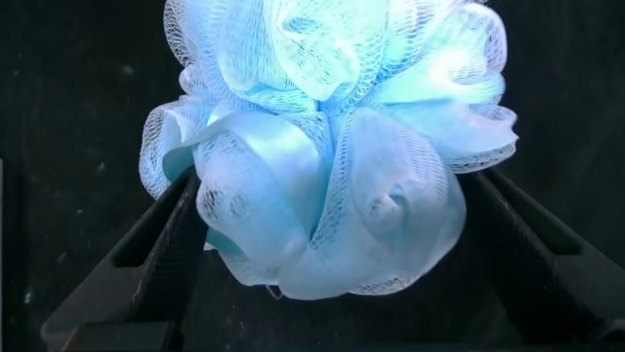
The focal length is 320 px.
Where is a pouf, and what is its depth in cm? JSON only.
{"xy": [323, 146], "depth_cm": 8.2}
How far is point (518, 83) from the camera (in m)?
0.22
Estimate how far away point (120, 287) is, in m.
0.07
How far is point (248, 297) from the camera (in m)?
0.16
